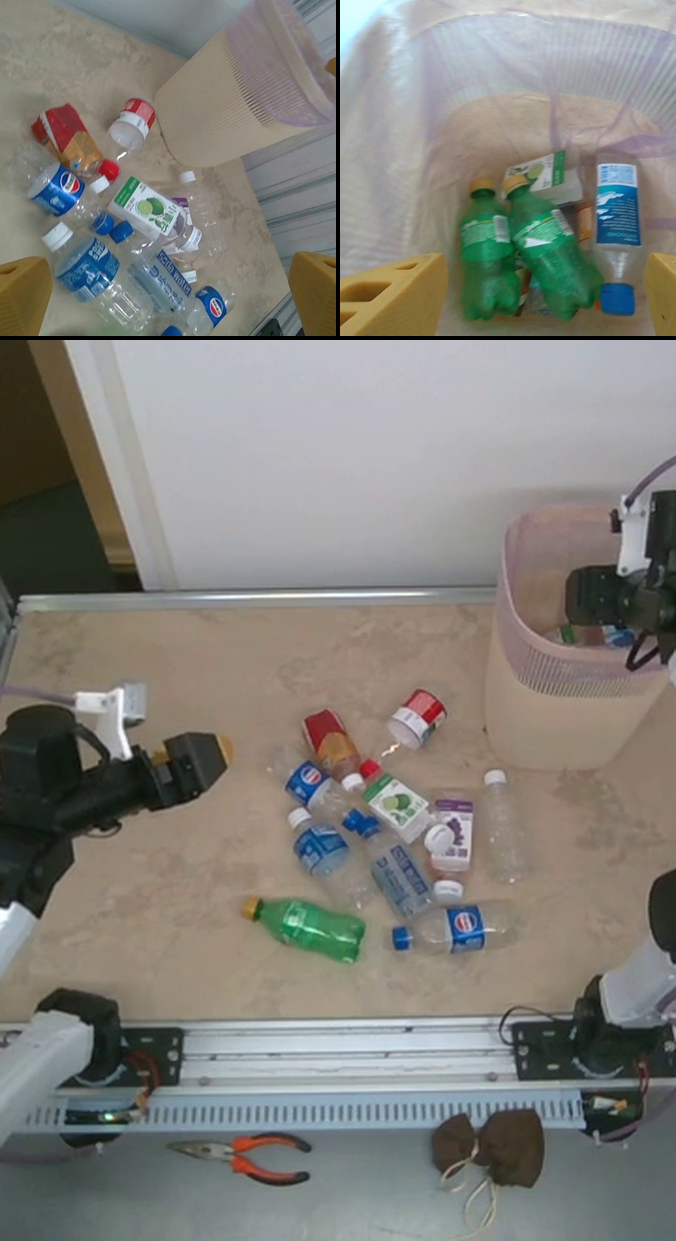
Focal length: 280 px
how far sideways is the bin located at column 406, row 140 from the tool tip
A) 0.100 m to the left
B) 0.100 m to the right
A) 0.100 m to the left
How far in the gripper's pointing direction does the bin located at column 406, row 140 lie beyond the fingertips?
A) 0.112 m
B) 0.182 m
A) 0.112 m
